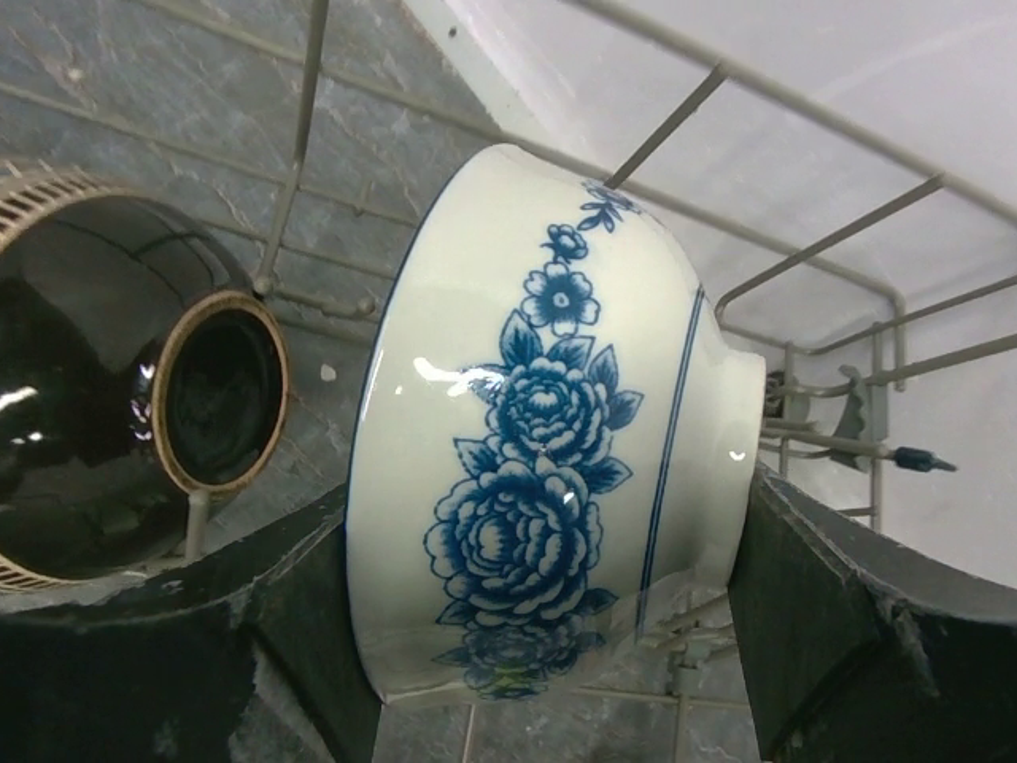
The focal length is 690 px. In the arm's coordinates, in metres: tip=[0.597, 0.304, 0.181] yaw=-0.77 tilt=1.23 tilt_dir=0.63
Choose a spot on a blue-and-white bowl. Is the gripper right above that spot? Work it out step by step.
Blue-and-white bowl: pixel (553, 452)
Going straight down, the gripper lands at: (564, 460)
Offset right in the picture ≈ -0.023 m
Offset up in the picture ≈ -0.008 m
Picture right, in the arm's axes = (cos(yaw), sin(yaw)) = (cos(-0.77), sin(-0.77)) = (0.718, -0.696)
Picture up, in the arm's axes = (-sin(yaw), cos(yaw)) = (0.696, 0.718)
Move = offset right × picture right + offset up × picture up = -0.023 × (0.718, -0.696) + (-0.008) × (0.696, 0.718) = (-0.022, 0.010) m
Target = tip + move = (0.597, 0.304) + (-0.022, 0.010) = (0.575, 0.314) m
Distance to move = √((-0.022)² + 0.010²) = 0.024 m
Lined up (within 0.02 m)? 0.024 ≥ 0.02, so no
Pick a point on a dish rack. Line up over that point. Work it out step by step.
Dish rack: pixel (690, 639)
Going straight down, the gripper lands at: (564, 460)
Offset right in the picture ≈ 0.141 m
Offset up in the picture ≈ -0.049 m
Picture right, in the arm's axes = (cos(yaw), sin(yaw)) = (cos(-0.77), sin(-0.77)) = (0.718, -0.696)
Picture up, in the arm's axes = (-sin(yaw), cos(yaw)) = (0.696, 0.718)
Move = offset right × picture right + offset up × picture up = 0.141 × (0.718, -0.696) + (-0.049) × (0.696, 0.718) = (0.067, -0.133) m
Target = tip + move = (0.597, 0.304) + (0.067, -0.133) = (0.664, 0.171) m
Distance to move = √(0.067² + (-0.133)²) = 0.149 m
Lined up to begin with (within 0.02 m)? 0.149 ≥ 0.02, so no
